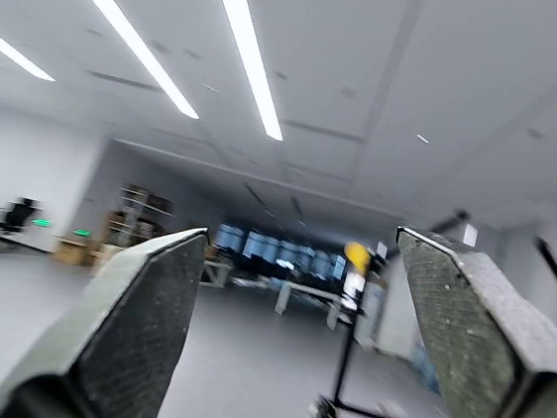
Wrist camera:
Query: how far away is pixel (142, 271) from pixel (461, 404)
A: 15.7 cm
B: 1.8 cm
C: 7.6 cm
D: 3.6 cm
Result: C: 7.6 cm
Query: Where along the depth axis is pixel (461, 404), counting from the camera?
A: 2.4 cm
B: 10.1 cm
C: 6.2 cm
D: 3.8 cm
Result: C: 6.2 cm
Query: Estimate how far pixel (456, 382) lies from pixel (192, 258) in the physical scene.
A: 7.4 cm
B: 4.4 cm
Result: A: 7.4 cm
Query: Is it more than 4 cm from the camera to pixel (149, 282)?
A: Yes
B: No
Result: A: Yes
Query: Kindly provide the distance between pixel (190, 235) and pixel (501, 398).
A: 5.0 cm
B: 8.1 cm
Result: B: 8.1 cm
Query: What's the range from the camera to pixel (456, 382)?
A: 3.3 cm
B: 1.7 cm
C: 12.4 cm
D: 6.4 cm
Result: D: 6.4 cm
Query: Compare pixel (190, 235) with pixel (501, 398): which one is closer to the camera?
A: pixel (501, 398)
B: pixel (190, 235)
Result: A: pixel (501, 398)
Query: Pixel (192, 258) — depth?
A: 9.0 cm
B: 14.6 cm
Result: A: 9.0 cm
